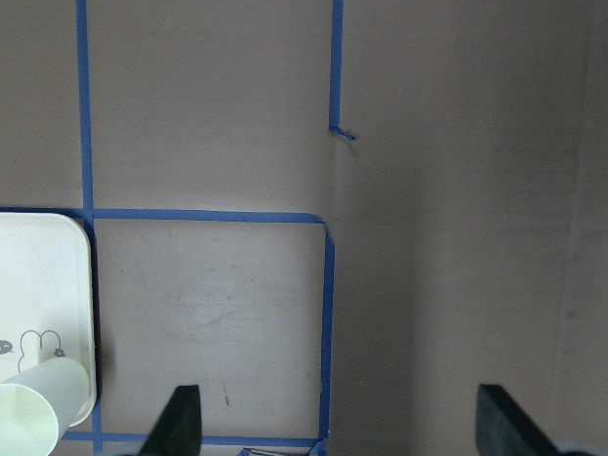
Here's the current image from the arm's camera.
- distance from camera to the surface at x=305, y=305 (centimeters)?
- About 45.9 cm from the camera.
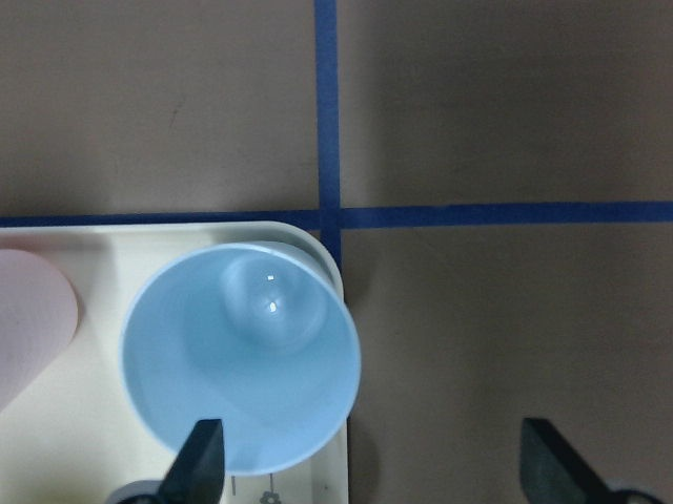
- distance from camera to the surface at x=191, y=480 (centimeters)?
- About 11.4 cm from the camera.
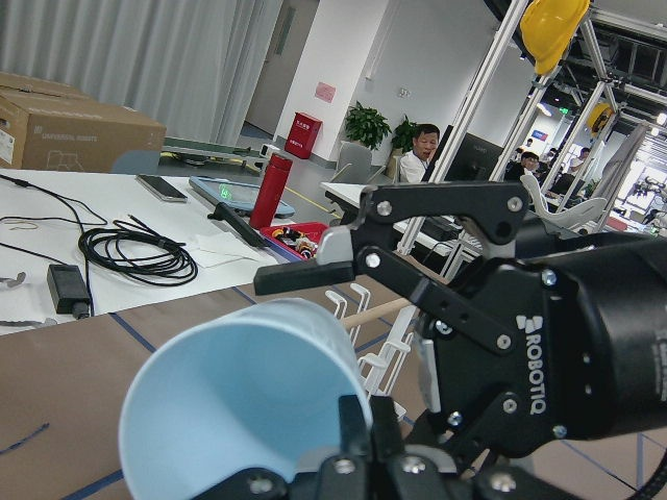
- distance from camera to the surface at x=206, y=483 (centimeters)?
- About 17.1 cm from the camera.
